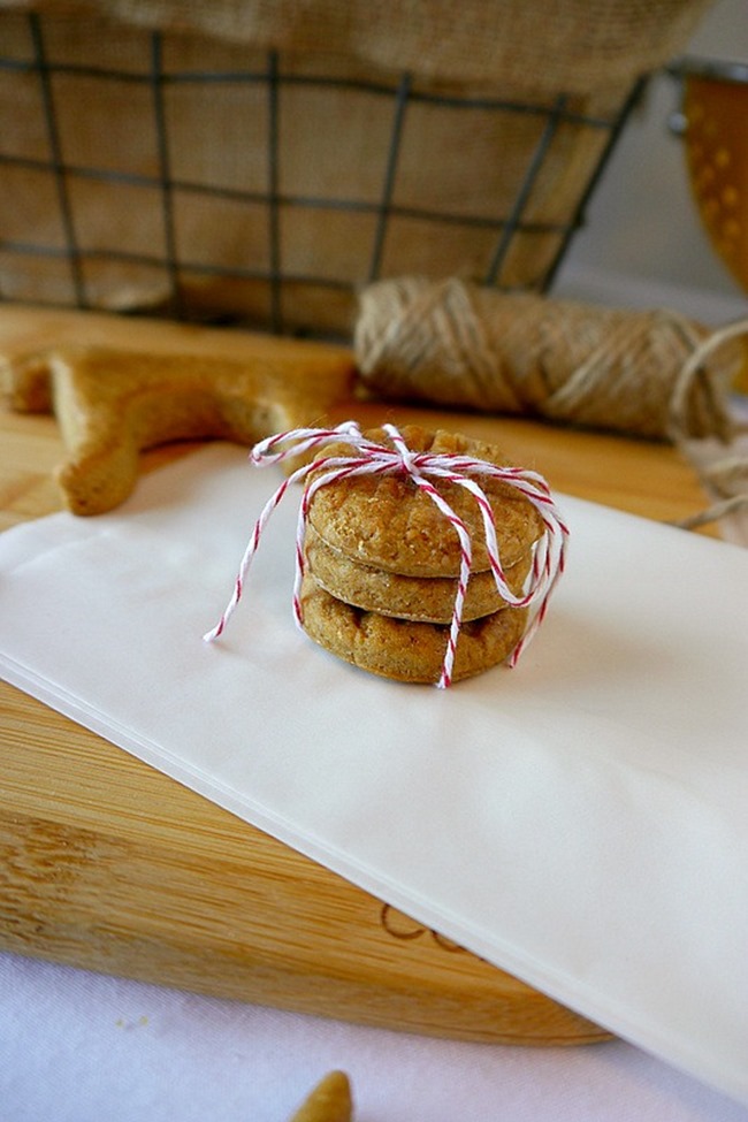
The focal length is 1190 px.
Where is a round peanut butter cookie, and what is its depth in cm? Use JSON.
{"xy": [414, 516], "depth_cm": 24.9}
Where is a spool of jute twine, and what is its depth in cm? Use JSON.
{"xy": [544, 357], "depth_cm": 39.2}
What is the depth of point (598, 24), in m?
0.37
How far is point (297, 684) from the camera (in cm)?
26.0
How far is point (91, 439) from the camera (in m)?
0.32
